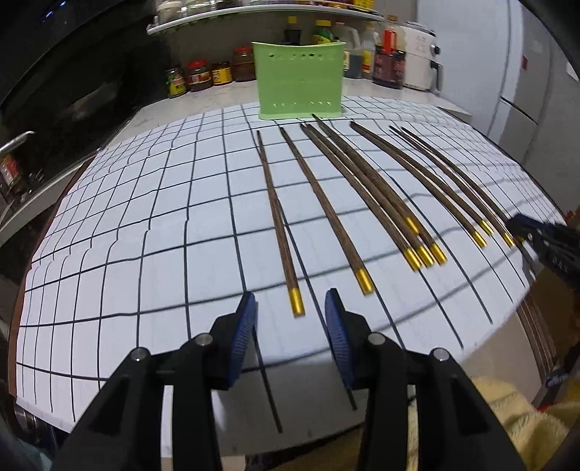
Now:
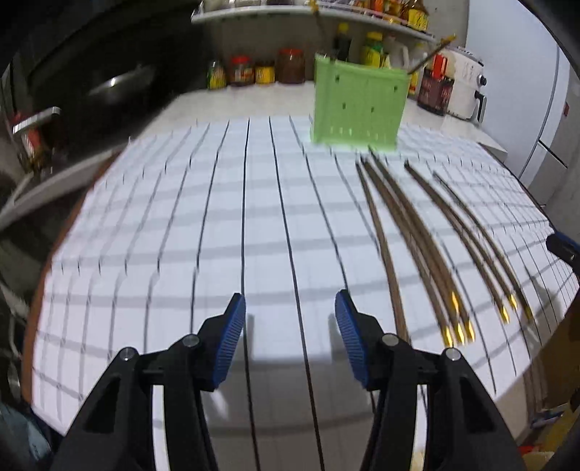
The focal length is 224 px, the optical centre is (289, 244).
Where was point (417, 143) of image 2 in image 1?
[366, 108]
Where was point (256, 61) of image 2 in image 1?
[212, 63]
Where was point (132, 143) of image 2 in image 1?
[101, 152]
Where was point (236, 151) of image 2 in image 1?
[189, 139]
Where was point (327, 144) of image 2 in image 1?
[274, 119]
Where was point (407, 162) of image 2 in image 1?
[352, 122]
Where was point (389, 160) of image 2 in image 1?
[334, 122]
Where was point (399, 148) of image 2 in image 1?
[346, 113]
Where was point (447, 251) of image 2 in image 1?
[397, 185]
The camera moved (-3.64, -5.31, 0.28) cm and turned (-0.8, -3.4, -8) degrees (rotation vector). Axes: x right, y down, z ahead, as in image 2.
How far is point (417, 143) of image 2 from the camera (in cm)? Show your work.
In image 1: (366, 108)
Lens distortion: too large to triangulate
Estimated depth ≈ 35.2 cm
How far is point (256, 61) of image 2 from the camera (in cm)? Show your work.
In image 1: (212, 63)
Lens distortion: too large to triangulate
Estimated depth ≈ 57.8 cm
